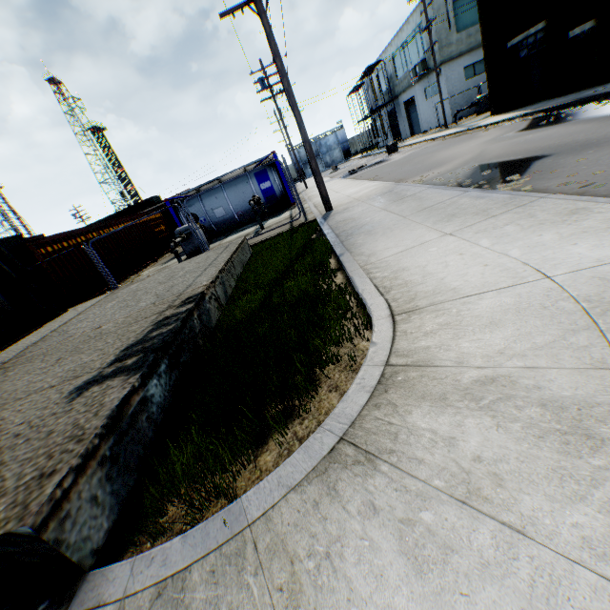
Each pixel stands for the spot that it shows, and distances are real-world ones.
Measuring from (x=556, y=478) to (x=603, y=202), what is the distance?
3.63 meters

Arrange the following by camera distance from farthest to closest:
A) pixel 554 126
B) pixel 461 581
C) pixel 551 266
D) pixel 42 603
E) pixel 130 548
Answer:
1. pixel 554 126
2. pixel 551 266
3. pixel 130 548
4. pixel 42 603
5. pixel 461 581

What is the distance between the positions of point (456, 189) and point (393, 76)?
39334mm

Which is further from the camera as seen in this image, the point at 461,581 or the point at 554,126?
the point at 554,126

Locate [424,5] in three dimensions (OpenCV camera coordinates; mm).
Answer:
(9082, -22758, 23156)

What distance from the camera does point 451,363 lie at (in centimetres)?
217

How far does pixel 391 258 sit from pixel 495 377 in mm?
2716

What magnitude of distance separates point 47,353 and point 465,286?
645 centimetres

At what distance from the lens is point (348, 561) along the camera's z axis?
136cm

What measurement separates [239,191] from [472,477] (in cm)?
1813

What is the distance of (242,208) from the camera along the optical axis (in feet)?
58.5

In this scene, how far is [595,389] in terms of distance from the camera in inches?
63.6

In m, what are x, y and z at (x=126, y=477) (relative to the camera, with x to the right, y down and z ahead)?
(-1.34, 1.29, 2.28)

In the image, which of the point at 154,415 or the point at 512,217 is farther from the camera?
the point at 512,217

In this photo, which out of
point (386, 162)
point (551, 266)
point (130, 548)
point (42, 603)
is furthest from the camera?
point (386, 162)

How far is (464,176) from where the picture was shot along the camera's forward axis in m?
8.19

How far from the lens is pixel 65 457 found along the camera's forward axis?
80.9 inches

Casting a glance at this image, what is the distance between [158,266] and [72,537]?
53.3ft

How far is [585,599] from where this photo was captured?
1.01 m

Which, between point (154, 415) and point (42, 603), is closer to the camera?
point (42, 603)

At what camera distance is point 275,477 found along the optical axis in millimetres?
1885

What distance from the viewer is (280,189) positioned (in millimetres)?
17500

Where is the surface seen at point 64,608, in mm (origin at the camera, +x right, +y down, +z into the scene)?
(-1309, 1651, 1659)
